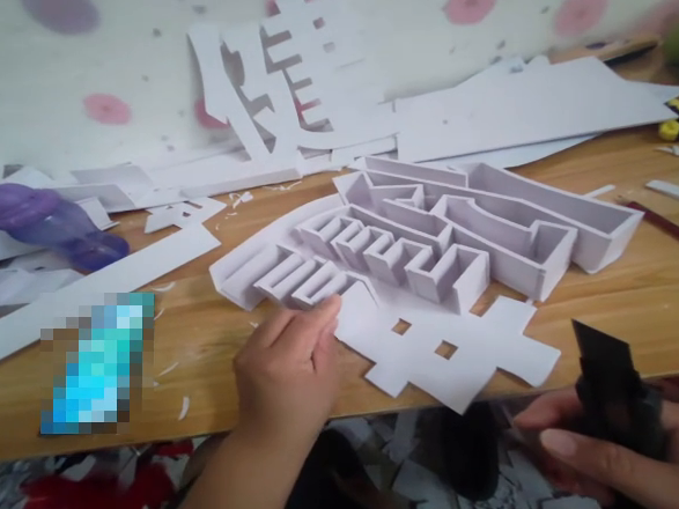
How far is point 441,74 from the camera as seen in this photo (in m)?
0.555

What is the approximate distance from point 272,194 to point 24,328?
0.370 meters

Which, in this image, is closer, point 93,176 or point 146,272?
point 146,272

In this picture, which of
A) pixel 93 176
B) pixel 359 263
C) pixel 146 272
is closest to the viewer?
pixel 359 263

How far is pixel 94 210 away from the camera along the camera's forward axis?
57.7cm

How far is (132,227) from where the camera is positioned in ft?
1.883

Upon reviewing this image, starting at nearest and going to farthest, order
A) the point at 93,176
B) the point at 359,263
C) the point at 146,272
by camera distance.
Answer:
the point at 359,263 < the point at 146,272 < the point at 93,176

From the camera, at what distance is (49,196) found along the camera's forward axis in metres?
0.410

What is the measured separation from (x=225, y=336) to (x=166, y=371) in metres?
0.064

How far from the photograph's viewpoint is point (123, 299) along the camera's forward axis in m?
0.422

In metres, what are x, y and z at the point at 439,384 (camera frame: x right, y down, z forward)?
(0.071, 0.121, 0.275)

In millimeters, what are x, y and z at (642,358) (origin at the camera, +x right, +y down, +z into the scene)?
(202, 91, 256)

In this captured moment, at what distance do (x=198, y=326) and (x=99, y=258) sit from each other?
0.213m

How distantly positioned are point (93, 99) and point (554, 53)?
0.754 meters

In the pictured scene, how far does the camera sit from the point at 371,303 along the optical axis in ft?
1.101

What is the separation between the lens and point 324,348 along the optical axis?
26.9 centimetres

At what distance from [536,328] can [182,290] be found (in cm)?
35.9

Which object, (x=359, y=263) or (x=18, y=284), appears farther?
(x=18, y=284)

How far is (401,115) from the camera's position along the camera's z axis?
53.2 cm

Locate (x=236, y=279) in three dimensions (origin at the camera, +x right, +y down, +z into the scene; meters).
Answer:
(-0.096, 0.030, 0.343)

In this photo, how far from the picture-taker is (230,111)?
531 mm

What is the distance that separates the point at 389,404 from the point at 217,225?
1.182 ft
